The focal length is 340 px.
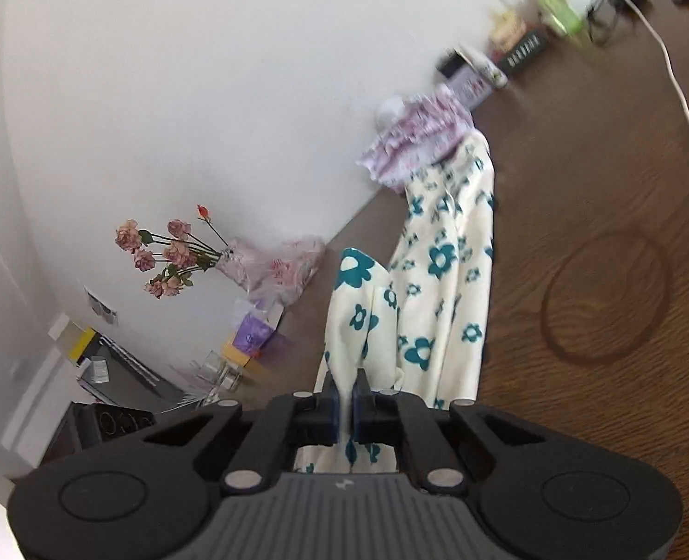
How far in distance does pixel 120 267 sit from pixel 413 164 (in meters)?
1.71

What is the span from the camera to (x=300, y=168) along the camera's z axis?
2.795 ft

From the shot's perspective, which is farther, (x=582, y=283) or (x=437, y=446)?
(x=582, y=283)

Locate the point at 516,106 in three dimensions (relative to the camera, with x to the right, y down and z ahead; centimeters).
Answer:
(22.1, -22.7, 36.5)

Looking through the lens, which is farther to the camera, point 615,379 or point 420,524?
point 615,379

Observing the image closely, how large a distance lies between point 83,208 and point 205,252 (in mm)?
923

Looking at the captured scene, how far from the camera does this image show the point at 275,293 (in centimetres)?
87.3

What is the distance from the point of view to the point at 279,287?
873 mm

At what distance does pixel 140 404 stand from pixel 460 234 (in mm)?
3393

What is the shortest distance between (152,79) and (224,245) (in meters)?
0.59

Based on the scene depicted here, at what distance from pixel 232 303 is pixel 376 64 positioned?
1.15 meters

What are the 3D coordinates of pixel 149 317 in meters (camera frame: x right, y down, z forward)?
(-1.237, 0.225, 1.929)

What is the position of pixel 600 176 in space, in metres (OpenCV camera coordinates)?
(0.164, -0.069, 0.170)

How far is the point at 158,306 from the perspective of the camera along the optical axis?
5.811ft

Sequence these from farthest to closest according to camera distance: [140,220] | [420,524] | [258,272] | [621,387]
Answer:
1. [140,220]
2. [258,272]
3. [621,387]
4. [420,524]

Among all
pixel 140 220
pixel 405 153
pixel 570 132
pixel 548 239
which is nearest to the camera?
pixel 548 239

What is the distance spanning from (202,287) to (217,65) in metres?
1.00

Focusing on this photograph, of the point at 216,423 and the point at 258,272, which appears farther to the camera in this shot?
the point at 258,272

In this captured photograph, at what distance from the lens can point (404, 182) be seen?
552 millimetres

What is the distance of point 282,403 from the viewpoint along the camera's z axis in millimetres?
88

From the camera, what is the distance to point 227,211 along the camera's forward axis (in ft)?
3.39

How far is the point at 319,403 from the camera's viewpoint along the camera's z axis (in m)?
0.10

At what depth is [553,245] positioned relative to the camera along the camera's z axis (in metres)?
0.18
